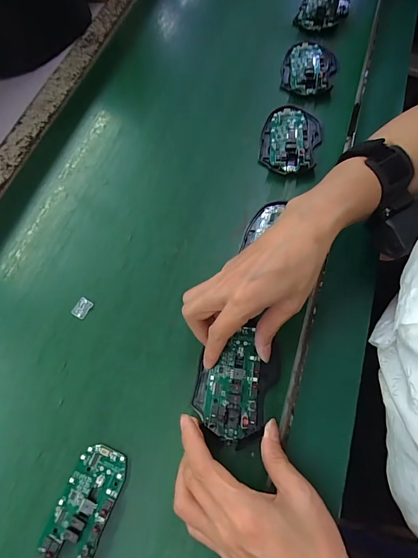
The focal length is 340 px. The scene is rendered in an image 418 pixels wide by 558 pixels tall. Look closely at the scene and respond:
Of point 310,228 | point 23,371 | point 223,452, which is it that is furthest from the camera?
point 23,371

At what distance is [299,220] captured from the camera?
0.274 metres

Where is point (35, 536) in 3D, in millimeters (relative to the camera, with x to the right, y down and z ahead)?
(-143, 212, 281)

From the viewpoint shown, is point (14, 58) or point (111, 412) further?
point (14, 58)

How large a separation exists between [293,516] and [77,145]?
1.520ft

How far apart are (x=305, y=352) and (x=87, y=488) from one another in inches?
8.92

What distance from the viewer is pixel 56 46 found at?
0.555 meters

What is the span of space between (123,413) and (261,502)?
146 millimetres

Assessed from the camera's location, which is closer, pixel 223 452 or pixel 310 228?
pixel 310 228

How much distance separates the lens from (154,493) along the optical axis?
0.288 m

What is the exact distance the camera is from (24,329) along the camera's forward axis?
0.359 m

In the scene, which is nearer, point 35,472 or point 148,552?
point 148,552

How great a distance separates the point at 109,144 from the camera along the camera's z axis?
453 mm

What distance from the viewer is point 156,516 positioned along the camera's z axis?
0.922 feet

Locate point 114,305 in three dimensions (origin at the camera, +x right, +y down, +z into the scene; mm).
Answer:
(-100, 28, 362)

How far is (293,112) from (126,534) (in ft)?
1.614

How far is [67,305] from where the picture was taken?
362 millimetres

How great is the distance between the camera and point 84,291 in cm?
36.7

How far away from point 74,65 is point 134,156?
20.3 cm

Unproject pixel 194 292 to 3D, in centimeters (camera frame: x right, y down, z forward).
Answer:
(-1.2, 1.2, 29.6)

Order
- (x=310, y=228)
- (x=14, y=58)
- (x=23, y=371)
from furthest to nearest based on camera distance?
(x=14, y=58) → (x=23, y=371) → (x=310, y=228)

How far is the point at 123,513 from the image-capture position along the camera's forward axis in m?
0.281

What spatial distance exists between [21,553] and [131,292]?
0.778 ft
